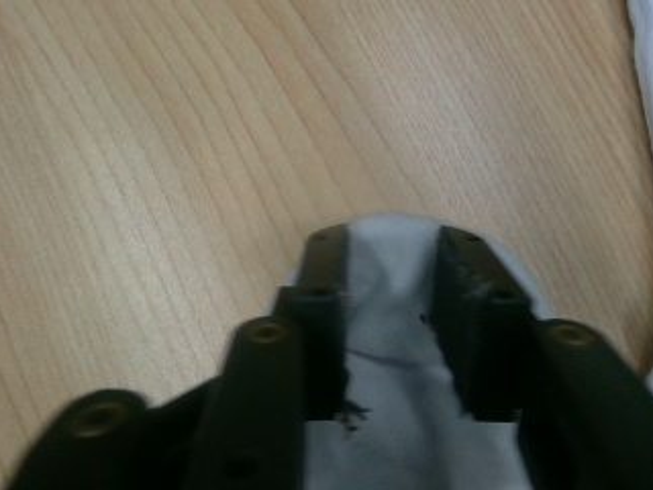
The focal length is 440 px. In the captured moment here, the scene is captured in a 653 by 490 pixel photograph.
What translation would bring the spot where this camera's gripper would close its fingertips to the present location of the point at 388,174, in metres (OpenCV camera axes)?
(0.002, -0.027, 0.005)

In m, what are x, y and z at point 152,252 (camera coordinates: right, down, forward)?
(-0.045, 0.002, 0.116)

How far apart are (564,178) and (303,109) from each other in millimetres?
73

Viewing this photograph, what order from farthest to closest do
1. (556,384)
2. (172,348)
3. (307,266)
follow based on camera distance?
(172,348) > (307,266) > (556,384)

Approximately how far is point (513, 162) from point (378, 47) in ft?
0.161

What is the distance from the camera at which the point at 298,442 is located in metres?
0.052

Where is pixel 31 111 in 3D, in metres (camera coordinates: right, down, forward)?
(-0.079, -0.036, 0.123)

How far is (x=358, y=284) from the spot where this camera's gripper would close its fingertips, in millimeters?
18

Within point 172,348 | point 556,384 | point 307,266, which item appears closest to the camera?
point 556,384

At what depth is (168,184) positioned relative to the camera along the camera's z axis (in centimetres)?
11.8

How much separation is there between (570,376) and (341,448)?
50 millimetres

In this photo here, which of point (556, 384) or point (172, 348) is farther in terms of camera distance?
point (172, 348)

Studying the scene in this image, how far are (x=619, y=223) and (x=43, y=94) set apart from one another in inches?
6.26

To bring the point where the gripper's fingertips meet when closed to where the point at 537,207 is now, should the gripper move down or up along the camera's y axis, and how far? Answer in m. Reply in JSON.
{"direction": "up", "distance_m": 0.019}

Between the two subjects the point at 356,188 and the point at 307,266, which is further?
the point at 356,188

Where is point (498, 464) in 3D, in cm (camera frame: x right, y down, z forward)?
(3.5, 4.5, 8.9)

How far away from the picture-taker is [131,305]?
0.114 metres

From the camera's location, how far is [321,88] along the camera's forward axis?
4.78 inches

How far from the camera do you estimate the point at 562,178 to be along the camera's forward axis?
11.6cm

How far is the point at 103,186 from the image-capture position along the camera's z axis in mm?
119

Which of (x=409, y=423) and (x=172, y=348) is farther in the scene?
(x=172, y=348)

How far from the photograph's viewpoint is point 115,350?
0.112 meters

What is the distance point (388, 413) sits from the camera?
0.092 meters

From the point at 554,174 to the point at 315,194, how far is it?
65mm

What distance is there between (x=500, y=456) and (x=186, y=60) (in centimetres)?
12.5

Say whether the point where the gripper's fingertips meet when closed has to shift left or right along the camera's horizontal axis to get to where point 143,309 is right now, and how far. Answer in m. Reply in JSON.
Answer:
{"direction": "left", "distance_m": 0.060}

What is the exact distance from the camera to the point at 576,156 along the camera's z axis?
4.62 inches
